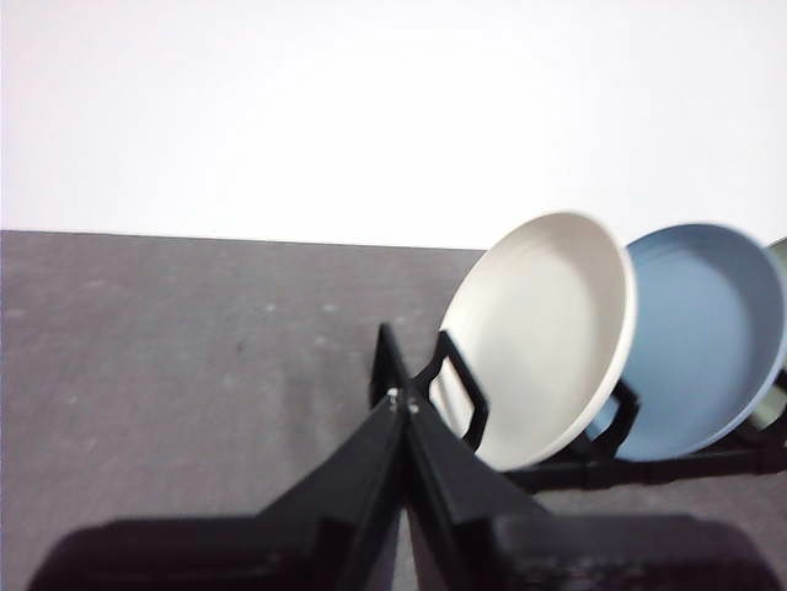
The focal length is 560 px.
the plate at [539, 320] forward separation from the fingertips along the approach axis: 30.0 centimeters
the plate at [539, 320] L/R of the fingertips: right
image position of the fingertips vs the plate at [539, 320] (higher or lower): lower
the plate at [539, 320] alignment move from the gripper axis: right by 10.6 centimeters, down by 10.1 centimeters
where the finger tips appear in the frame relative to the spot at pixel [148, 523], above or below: above
